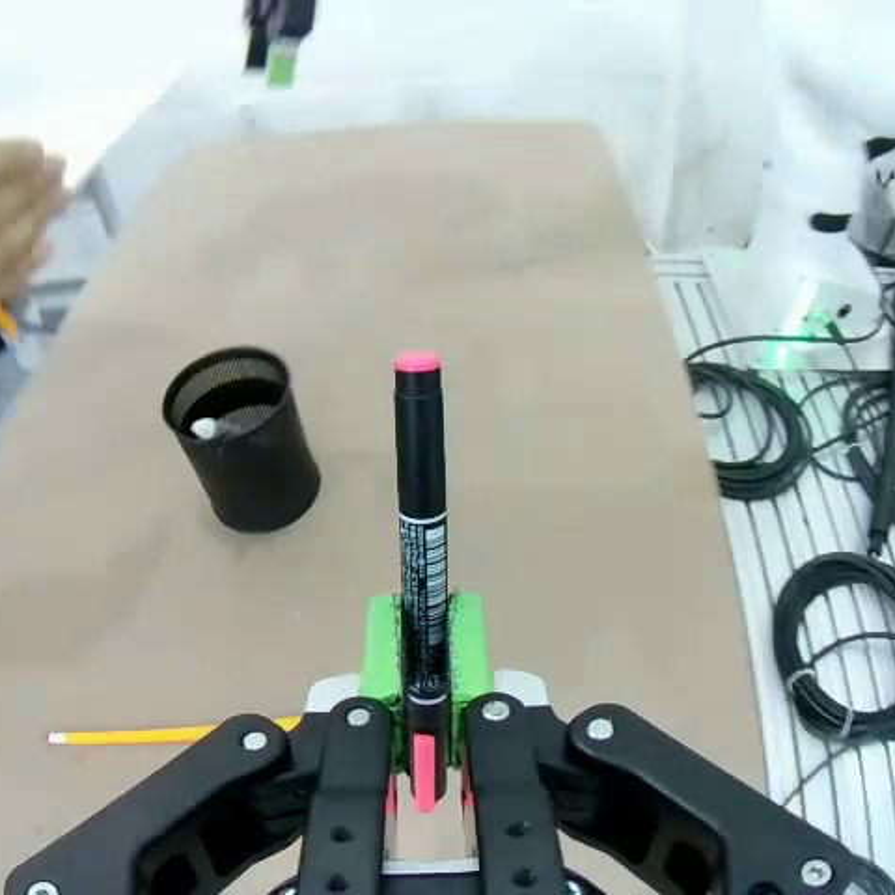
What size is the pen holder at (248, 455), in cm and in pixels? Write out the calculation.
Physical span: about 12.3 cm
Opposite edges: (213, 352), (268, 530)
Span in the image = sqrt((268 - 213)^2 + (530 - 352)^2) = 186 px
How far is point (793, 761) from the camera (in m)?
0.421
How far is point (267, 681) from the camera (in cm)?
38.3
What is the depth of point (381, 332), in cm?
56.5
